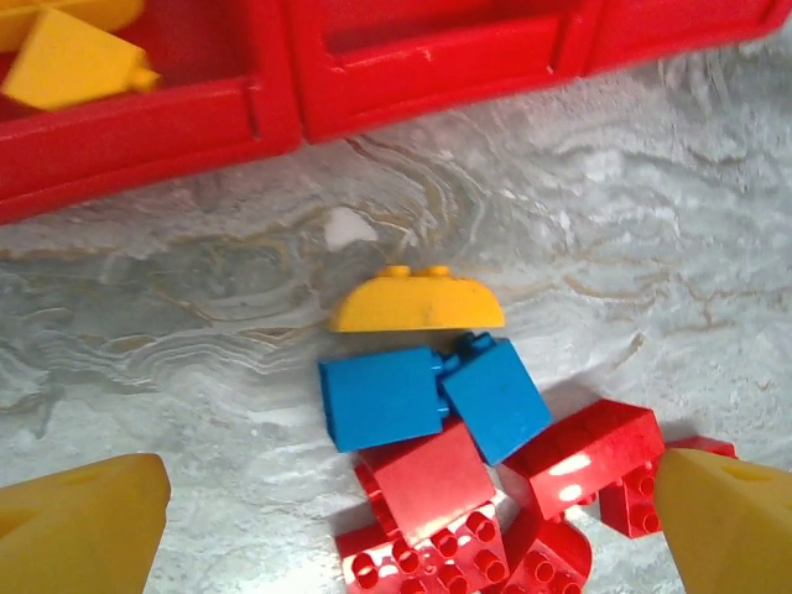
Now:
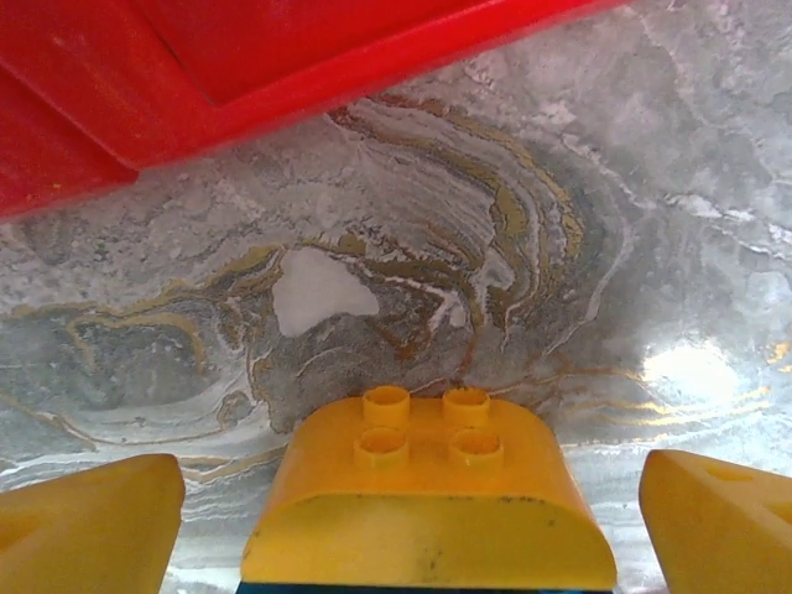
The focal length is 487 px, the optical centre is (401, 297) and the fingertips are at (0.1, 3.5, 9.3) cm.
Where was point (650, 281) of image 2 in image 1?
[494, 225]
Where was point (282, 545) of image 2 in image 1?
[360, 309]
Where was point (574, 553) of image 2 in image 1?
[485, 306]
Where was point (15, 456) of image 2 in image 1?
[156, 333]
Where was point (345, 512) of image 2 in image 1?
[389, 291]
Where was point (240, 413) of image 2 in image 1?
[302, 297]
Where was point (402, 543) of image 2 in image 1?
[415, 306]
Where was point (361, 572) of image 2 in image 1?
[396, 322]
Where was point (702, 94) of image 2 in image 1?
[498, 150]
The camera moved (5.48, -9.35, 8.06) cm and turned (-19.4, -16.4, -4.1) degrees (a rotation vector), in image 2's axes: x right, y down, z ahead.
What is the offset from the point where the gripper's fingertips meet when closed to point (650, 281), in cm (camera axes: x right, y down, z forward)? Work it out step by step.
Same point in image 1: (494, 225)
Lens distortion: small
Corrected for the turn = (494, 225) rotated by (19.4, 16.4, 4.1) degrees = (689, 34)
Parallax in y = 34 - 281 = -247 px
Pixels from centre = 34 - 297 = -263 px
Depth = (focal length * move down - pixels from centre * move ahead) / parallax = (487 * (-9.35) - (-263) * 8.06) / (-247) = (-4553.45 - (-2119.78)) / (-247) = -2433.67 / (-247) = 9.9 cm
Right of the camera = (x - centre x) * depth / focal length = (650 - 401) * 9.9 / 487 = 5.1 cm
Down from the camera = (y - centre y) * depth / focal length = (281 - 297) * 9.9 / 487 = -0.3 cm
From the fingertips = (right, down, depth) - fingertips = (5.1, -0.3, 9.9) - (0.1, 3.5, 9.3) = (5.0, -3.8, 0.6) cm
Is that point where the fingertips would close? no
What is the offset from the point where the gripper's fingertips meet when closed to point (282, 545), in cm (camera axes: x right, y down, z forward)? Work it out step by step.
Same point in image 1: (360, 309)
Lens distortion: small
Corrected for the turn = (360, 309) rotated by (19.4, 16.4, 4.1) degrees = (509, 139)
Parallax in y = 139 - 545 = -406 px
Pixels from centre = 139 - 297 = -158 px
Depth = (focal length * move down - pixels from centre * move ahead) / parallax = (487 * (-9.35) - (-158) * 8.06) / (-406) = (-4553.45 - (-1273.48)) / (-406) = -3279.97 / (-406) = 8.1 cm
Right of the camera = (x - centre x) * depth / focal length = (282 - 401) * 8.1 / 487 = -2.0 cm
Down from the camera = (y - centre y) * depth / focal length = (545 - 297) * 8.1 / 487 = 4.1 cm
From the fingertips = (right, down, depth) - fingertips = (-2.0, 4.1, 8.1) - (0.1, 3.5, 9.3) = (-2.1, 0.6, -1.2) cm
Is that point where the fingertips would close? maybe
